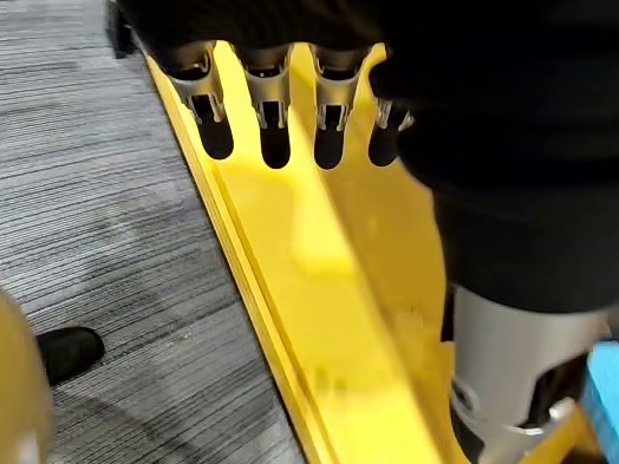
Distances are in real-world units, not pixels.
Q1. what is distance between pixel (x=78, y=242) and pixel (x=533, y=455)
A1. 714 mm

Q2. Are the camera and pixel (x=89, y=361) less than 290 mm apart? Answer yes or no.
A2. No

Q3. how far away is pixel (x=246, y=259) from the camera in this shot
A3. 410 mm

